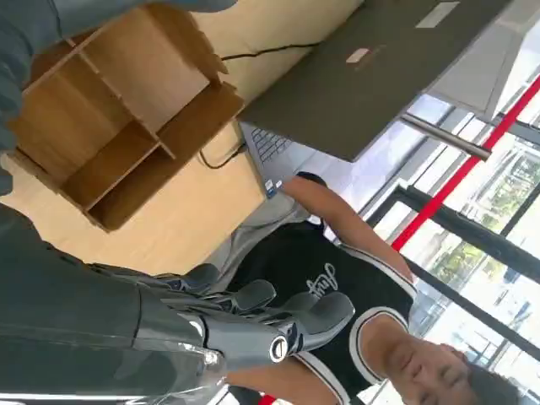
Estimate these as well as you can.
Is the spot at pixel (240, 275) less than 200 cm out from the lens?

yep

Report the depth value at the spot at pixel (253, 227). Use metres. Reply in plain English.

Relative to the camera, the spot at pixel (253, 227) sits at a depth of 1.064 m.

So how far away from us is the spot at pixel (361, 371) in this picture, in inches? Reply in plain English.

Measured from the camera, the spot at pixel (361, 371) is 34.2 in away.

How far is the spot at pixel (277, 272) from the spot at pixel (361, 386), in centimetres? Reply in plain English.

Straight-line distance, the spot at pixel (277, 272) to the spot at pixel (361, 386): 34.3 cm.

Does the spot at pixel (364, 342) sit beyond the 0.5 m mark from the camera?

yep

